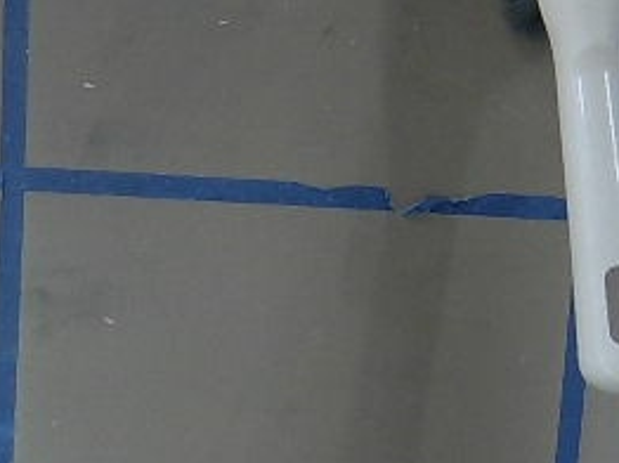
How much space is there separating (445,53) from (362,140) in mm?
48

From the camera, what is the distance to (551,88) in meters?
0.46

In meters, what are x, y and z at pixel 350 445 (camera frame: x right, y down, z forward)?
(0.017, 0.090, 0.457)

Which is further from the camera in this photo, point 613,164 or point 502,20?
point 502,20

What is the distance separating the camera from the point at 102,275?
44.0cm

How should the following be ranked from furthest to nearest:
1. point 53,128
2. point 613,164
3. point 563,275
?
1. point 563,275
2. point 53,128
3. point 613,164

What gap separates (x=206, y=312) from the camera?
1.465ft

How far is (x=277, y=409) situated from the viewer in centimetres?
45.2

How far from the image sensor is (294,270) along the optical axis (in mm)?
450

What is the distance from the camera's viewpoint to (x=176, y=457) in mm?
448

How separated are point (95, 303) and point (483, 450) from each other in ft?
0.57

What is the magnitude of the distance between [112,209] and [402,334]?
0.13 metres

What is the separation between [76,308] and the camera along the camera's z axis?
1.442 feet

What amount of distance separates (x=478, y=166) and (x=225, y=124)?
0.10 meters

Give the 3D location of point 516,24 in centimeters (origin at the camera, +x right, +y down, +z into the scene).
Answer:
(8.3, -8.3, 45.6)

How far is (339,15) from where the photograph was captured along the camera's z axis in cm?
44.7

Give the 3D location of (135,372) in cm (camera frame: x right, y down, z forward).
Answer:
(-7.1, 5.8, 44.4)

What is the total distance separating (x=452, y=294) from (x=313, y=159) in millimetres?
81

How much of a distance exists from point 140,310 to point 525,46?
0.623ft

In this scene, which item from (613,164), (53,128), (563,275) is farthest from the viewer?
(563,275)

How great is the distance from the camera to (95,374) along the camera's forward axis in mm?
442
